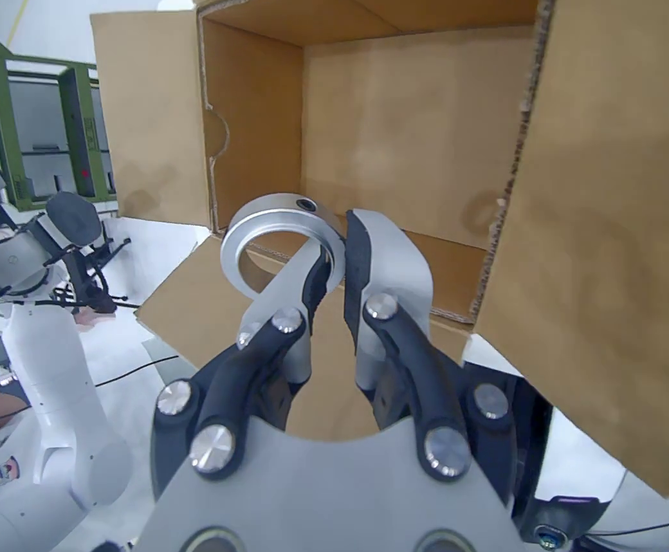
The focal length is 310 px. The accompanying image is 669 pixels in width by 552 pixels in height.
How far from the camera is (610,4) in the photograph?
10.6cm

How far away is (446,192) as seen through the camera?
335 millimetres

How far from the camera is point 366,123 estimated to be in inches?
14.12

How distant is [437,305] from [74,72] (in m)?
1.743

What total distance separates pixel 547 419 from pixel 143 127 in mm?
819

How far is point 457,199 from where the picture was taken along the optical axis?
1.086ft

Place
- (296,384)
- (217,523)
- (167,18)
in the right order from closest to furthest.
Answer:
(217,523)
(296,384)
(167,18)

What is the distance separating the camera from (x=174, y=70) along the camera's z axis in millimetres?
288

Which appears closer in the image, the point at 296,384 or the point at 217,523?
the point at 217,523

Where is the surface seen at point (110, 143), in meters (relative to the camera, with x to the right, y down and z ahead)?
(-0.260, -0.152, 0.334)

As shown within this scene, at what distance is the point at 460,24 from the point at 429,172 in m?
0.146

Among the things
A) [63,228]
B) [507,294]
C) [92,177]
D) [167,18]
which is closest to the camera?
[507,294]

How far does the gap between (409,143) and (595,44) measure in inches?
9.05

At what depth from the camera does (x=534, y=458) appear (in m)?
0.645

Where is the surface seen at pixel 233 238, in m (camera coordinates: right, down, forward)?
(-0.042, -0.015, 0.124)

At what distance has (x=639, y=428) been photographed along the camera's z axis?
0.146 metres

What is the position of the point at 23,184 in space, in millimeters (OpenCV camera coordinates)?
(-1327, -376, 1214)

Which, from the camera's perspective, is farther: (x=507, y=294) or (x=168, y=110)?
(x=168, y=110)

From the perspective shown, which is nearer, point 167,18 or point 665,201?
point 665,201

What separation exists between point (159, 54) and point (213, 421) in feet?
1.212

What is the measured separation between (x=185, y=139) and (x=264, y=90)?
0.367 ft

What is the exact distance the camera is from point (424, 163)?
0.336 metres

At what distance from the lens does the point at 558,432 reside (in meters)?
0.584
